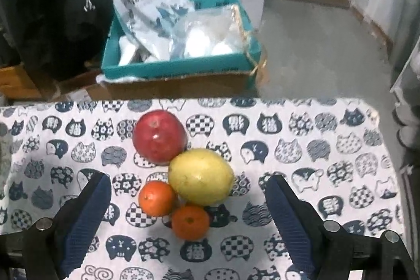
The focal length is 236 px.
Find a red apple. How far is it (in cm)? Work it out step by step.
Position in the image: (159, 139)
Edge pixels: (138, 154), (178, 120)
Apparent span = sqrt((178 - 138)**2 + (154 - 120)**2) = 52 px
Real span ~ 6.8 cm
Depth = focal length * real span / apparent span = 236 * 6.8 / 52 = 30.9 cm
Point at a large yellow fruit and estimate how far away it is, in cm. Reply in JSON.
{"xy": [201, 177], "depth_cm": 25.7}
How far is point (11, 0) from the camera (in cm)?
40.6
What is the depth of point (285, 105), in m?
0.345
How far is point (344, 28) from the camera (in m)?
1.172
